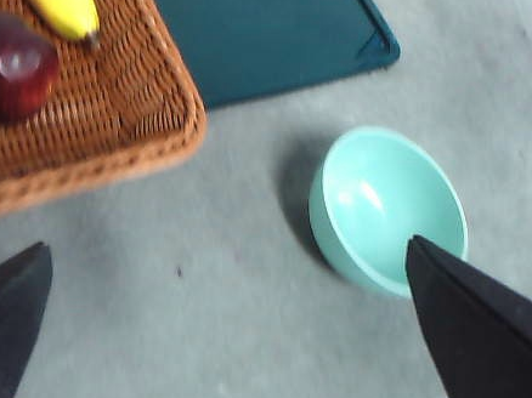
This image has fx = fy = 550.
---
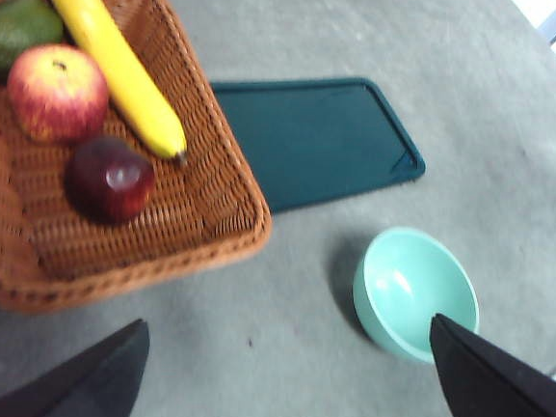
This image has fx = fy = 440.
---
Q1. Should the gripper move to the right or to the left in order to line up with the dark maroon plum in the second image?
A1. left

